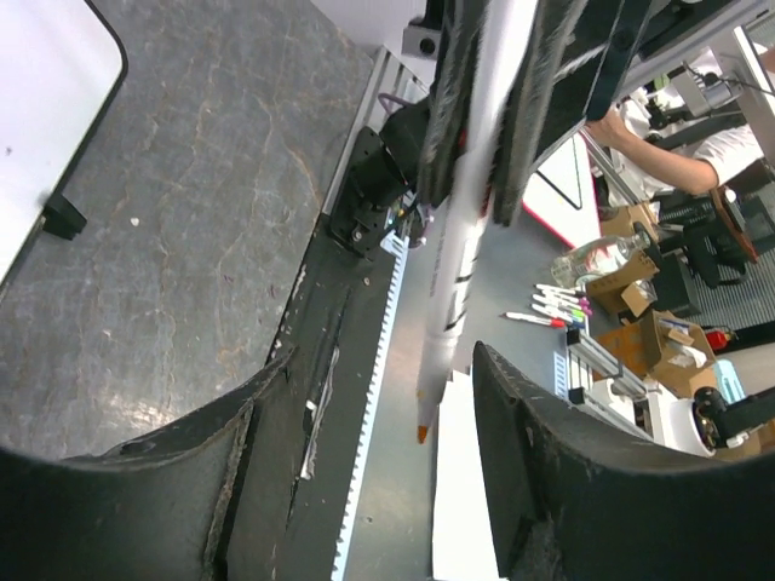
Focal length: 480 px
what sideways move puts the gripper in line with the small black block at (59, 218)? No need to be exact.
Left by 0.23 m.
In the direction the fingers point, how far is the small black block at (59, 218) ahead of the jaws? No need to be exact.
0.17 m.
